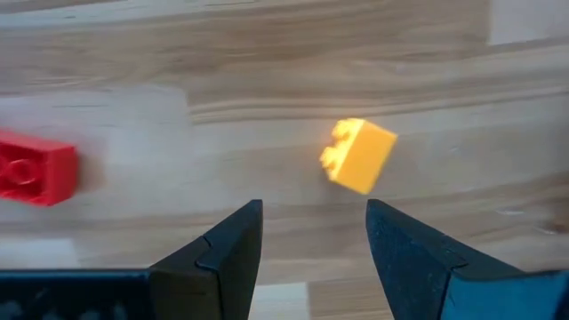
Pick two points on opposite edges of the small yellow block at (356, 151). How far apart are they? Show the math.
True size ≈ 3.3 cm
Edges: (340, 184), (371, 122)
Apparent size = √((371 − 340)² + (184 − 122)²) = 69 px
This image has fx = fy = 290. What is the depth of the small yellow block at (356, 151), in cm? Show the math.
Depth = focal length × true size / apparent size = 290 × 3.3 / 69 = 13.9 cm
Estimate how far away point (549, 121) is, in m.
0.162
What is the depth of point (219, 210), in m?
0.178
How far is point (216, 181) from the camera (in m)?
0.174
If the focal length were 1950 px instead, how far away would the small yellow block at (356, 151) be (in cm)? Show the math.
Depth = focal length × true size / apparent size = 1950 × 3.3 / 69 = 93.3 cm
